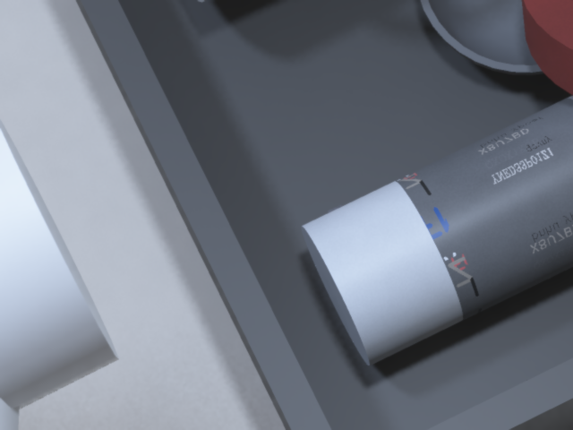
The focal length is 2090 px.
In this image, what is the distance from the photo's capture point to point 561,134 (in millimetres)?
791

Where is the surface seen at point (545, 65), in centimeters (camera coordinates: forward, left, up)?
(79.2, -9.8, 5.7)

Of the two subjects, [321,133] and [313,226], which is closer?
[313,226]

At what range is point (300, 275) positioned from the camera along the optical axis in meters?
0.84

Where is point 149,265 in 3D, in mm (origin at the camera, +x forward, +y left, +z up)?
(852, 56, -21)

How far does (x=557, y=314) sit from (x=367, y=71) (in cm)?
12.9

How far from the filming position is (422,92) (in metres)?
0.86

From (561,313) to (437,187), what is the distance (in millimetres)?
82

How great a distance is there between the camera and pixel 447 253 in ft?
2.56

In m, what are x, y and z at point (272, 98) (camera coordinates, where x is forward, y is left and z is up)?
(0.867, 0.006, 0.048)

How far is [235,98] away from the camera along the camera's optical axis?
0.87 m

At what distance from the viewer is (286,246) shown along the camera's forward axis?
84.6 cm

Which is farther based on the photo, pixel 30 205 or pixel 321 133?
pixel 321 133

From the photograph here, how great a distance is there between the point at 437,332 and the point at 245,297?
0.10 m

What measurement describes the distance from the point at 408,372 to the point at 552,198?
3.78 inches

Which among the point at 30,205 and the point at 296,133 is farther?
the point at 296,133

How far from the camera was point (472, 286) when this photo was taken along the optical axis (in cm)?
78.7

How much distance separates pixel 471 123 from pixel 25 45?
0.19 metres

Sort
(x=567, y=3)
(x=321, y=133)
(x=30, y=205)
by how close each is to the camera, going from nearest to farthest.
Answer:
(x=30, y=205)
(x=567, y=3)
(x=321, y=133)

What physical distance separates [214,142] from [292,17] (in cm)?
6.4

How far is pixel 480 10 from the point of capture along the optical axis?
2.845 feet

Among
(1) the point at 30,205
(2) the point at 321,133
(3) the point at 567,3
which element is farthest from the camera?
(2) the point at 321,133

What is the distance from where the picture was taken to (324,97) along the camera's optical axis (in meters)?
0.86
